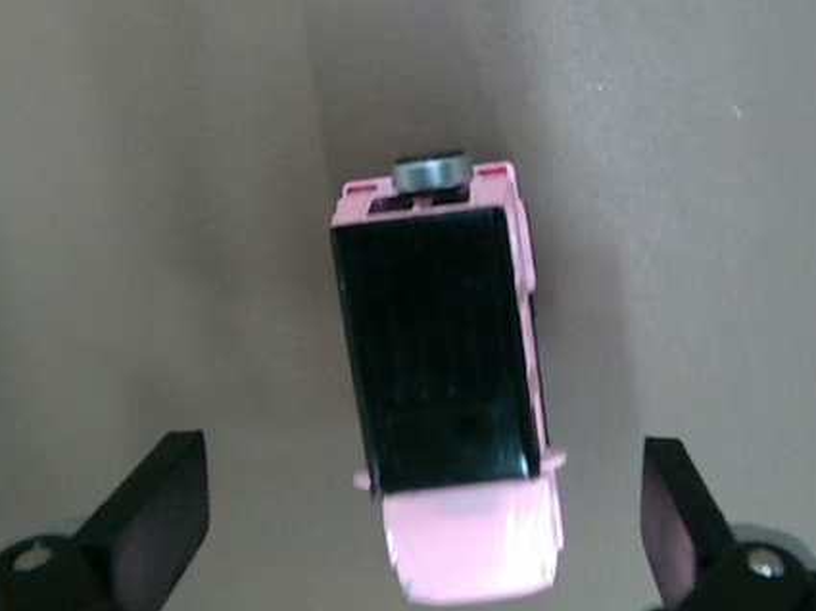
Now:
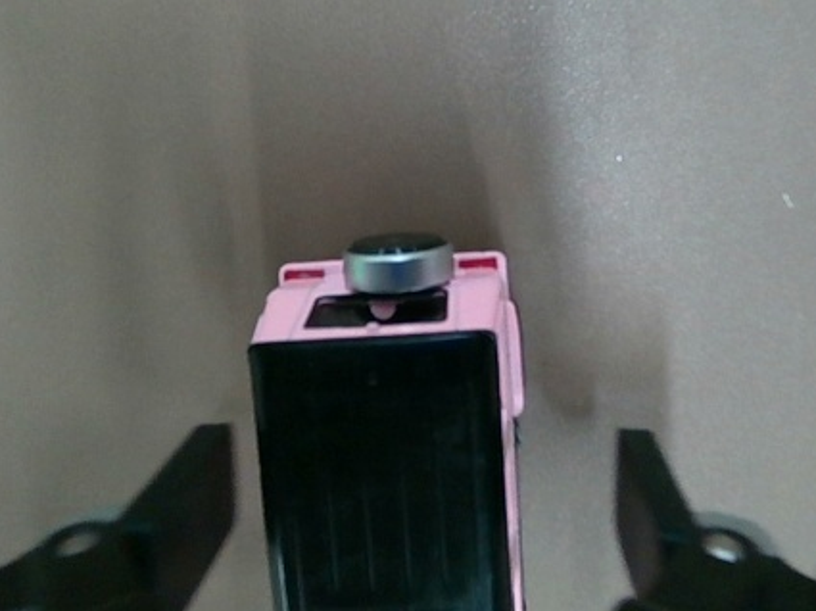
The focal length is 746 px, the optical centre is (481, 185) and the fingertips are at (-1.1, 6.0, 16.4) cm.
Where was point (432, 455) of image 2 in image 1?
[464, 298]
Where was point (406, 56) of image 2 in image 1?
[427, 19]
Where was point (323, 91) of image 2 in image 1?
[365, 51]
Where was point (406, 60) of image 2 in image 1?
[427, 22]
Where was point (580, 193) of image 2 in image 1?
[570, 117]
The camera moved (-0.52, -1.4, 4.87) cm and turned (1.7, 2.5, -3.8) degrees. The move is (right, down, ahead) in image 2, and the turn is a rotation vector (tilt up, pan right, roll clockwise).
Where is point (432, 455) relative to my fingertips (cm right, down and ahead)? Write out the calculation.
Match in image 1: (464, 298)
Lens distortion: small
Corrected for the turn = (464, 298) rotated by (-1.7, -2.5, 3.8) degrees = (423, 319)
Disparity in y = 319 - 455 = -136 px
Pixels from centre = 319 - 185 = 134 px
Depth = (focal length · move down - pixels from centre · move ahead) / disparity = (746 · (-1.4) - 134 · 4.87) / (-136) = (-1044.4 - 652.58) / (-136) = -1696.98 / (-136) = 12.5 cm
Right of the camera = (x - centre x) · depth / focal length = (432 - 481) · 12.5 / 746 = -0.8 cm
Down from the camera = (y - centre y) · depth / focal length = (455 - 185) · 12.5 / 746 = 4.5 cm
Offset = (right, down, depth) - fingertips = (-0.8, 4.5, 12.5) - (-1.1, 6.0, 16.4) = (0.3, -1.5, -3.9) cm
Between the fingers? no
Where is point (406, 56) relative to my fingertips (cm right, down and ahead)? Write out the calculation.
Match in image 1: (427, 19)
Lens distortion: small
Corrected for the turn = (427, 19) rotated by (-1.7, -2.5, 3.8) degrees = (405, 37)
Disparity in y = 37 - 56 = -19 px
Pixels from centre = 37 - 185 = -148 px
Depth = (focal length · move down - pixels from centre · move ahead) / disparity = (746 · (-1.4) - (-148) · 4.87) / (-19) = (-1044.4 - (-720.76)) / (-19) = -323.64 / (-19) = 17.0 cm
Right of the camera = (x - centre x) · depth / focal length = (406 - 481) · 17.0 / 746 = -1.7 cm
Down from the camera = (y - centre y) · depth / focal length = (56 - 185) · 17.0 / 746 = -2.9 cm
Offset = (right, down, depth) - fingertips = (-1.7, -2.9, 17.0) - (-1.1, 6.0, 16.4) = (-0.6, -8.9, 0.6) cm
Between the fingers? no
